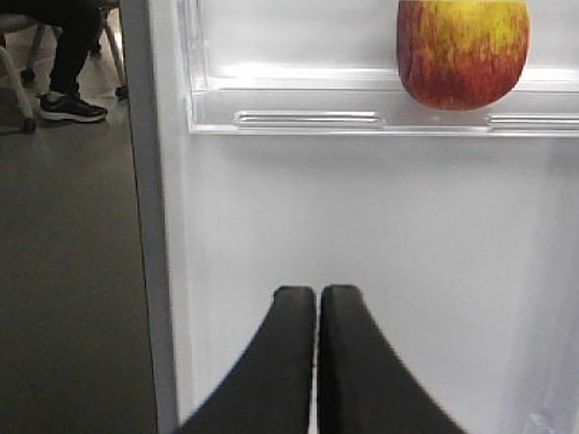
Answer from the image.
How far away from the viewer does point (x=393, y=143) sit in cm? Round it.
44
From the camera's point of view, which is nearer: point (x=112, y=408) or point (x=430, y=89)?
point (x=430, y=89)
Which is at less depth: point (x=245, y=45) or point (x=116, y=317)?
point (x=245, y=45)
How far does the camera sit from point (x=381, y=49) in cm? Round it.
38
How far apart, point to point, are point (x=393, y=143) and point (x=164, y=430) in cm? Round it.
24
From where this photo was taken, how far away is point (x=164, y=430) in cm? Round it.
48
